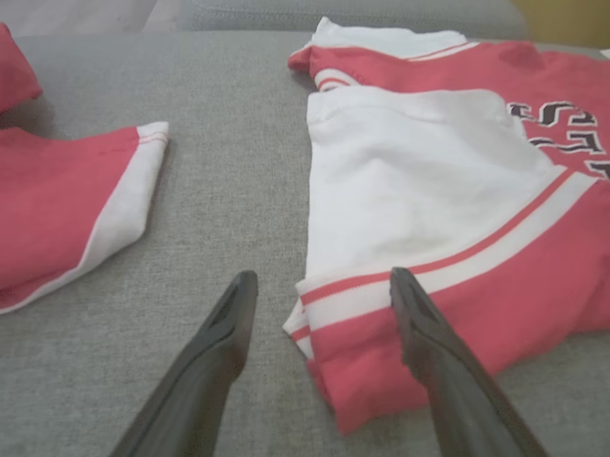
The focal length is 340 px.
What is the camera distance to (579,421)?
0.11 m

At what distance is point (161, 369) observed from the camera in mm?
114

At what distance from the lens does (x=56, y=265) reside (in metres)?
0.12

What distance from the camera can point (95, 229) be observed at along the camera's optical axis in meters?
0.13

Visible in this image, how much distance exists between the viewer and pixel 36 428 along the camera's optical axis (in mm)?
102

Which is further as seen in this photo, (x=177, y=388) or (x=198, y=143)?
(x=198, y=143)

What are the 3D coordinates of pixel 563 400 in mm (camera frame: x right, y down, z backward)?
(94, 62, -110)

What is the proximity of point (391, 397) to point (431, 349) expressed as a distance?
0.04 meters

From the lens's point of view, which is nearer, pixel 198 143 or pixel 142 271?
pixel 142 271

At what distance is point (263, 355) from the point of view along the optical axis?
117 mm

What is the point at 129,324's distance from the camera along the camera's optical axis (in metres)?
0.12

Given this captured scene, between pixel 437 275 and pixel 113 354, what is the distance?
0.12 meters

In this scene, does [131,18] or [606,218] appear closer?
[606,218]

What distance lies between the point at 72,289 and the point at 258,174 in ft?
0.31

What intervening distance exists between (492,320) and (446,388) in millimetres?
58

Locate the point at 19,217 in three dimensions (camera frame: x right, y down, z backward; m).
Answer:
(-0.108, -0.004, -0.130)

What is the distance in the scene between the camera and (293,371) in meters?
0.12

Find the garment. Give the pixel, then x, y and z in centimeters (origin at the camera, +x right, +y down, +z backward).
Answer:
(501, 194), at (8.7, -1.5, -14.5)
